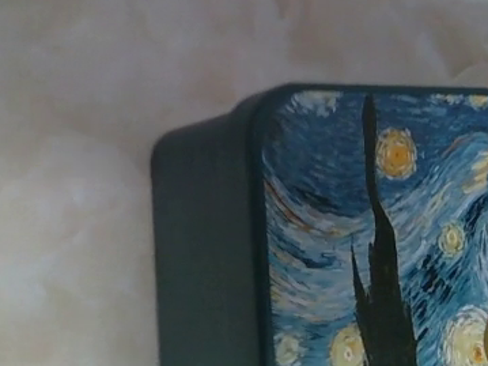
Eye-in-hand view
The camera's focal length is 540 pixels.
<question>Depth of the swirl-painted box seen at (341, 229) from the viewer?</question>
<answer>12.8 centimeters.</answer>
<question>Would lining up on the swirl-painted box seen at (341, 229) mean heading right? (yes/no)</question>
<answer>Yes.</answer>
